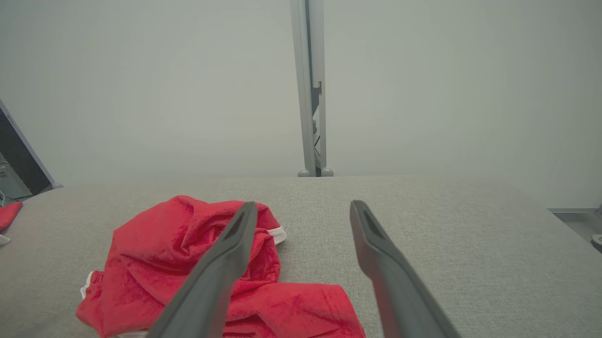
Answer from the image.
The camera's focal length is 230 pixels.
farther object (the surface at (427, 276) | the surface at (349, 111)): The surface at (349, 111)
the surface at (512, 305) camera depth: 208 mm
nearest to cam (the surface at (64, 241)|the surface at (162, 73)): The surface at (64, 241)
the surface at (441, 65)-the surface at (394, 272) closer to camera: The surface at (394, 272)
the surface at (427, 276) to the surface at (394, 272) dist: 210 mm
